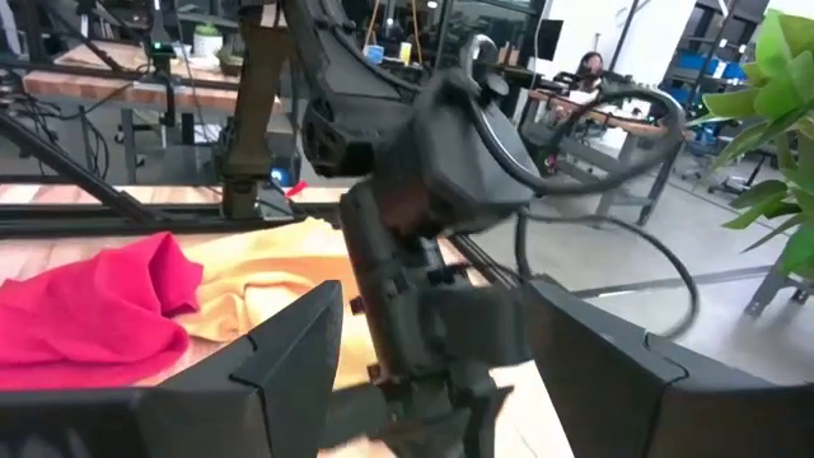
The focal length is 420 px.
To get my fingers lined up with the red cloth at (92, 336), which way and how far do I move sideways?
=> Left by 32.3 centimeters.
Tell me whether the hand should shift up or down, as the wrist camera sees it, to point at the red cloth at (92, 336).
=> Down.
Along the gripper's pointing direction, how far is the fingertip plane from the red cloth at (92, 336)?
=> 24.8 centimeters.
